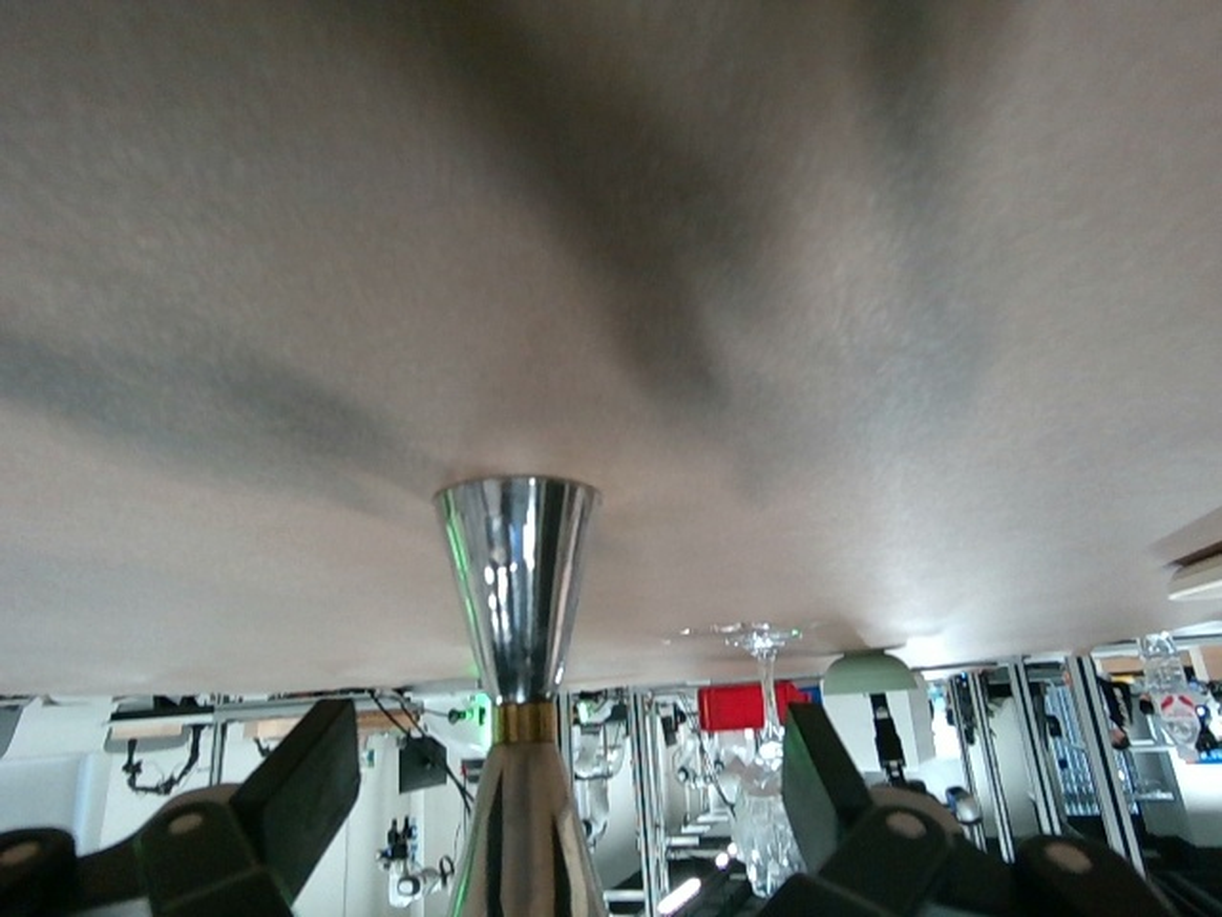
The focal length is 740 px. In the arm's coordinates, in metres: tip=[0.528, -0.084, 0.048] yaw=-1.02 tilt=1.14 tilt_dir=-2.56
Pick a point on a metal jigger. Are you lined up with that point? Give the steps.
Metal jigger: pixel (516, 530)
Where the gripper would land if it went straight down: (570, 746)
Error right in the picture ~ -0.009 m
Error up in the picture ~ 0.012 m
Picture right, in the arm's axes = (cos(yaw), sin(yaw)) = (cos(-1.02), sin(-1.02)) = (0.523, -0.852)
Picture up, in the arm's axes = (-sin(yaw), cos(yaw)) = (0.852, 0.523)
Move = error right * picture right + error up * picture up = -0.009 * (0.523, -0.852) + 0.012 * (0.852, 0.523) = (0.006, 0.014) m
Target = tip + move = (0.528, -0.084) + (0.006, 0.014) = (0.534, -0.070) m
Length of the move = sqrt(0.006**2 + 0.014**2) = 0.015 m
Lined up (within 0.02 m)? 0.015 < 0.02, so yes
